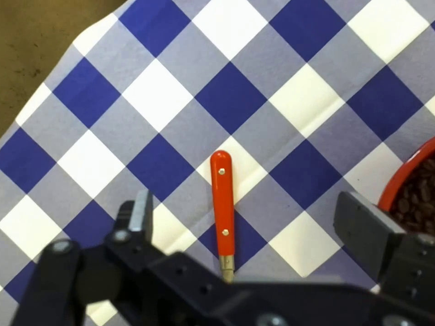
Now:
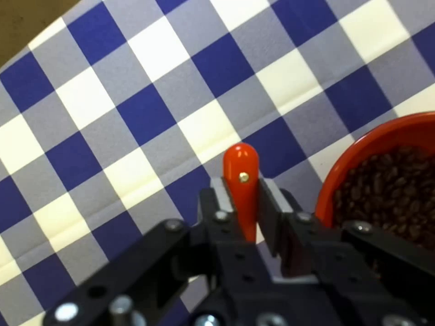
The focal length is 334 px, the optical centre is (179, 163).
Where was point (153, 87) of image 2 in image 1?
[161, 137]
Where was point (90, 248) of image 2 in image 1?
hidden
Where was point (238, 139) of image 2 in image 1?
[264, 173]
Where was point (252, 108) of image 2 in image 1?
[272, 136]
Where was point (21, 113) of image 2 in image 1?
[26, 193]
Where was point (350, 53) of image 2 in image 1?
[367, 56]
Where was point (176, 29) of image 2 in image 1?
[171, 70]
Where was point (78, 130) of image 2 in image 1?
[92, 199]
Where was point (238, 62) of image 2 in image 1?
[247, 91]
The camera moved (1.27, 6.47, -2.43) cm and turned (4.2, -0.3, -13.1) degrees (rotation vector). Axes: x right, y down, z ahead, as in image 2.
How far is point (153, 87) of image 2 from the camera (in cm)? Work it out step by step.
Same point in image 1: (161, 137)
Lens distortion: small
With the camera's turn undone = (161, 137) rotated by (-4.2, 0.3, 13.1) degrees = (166, 158)
Shift in y = 158 - 87 = 71 px
Pixels from centre = 158 - 163 = -5 px
Depth = (focal length * move down - pixels from centre * move ahead) / shift = (334 * 6.47 - (-5) * (-2.43)) / 71 = (2160.98 - 12.15) / 71 = 2148.83 / 71 = 30.3 cm
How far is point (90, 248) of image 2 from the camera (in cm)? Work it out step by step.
Same point in image 1: hidden, so can't triangulate
Depth ≈ 31.5 cm
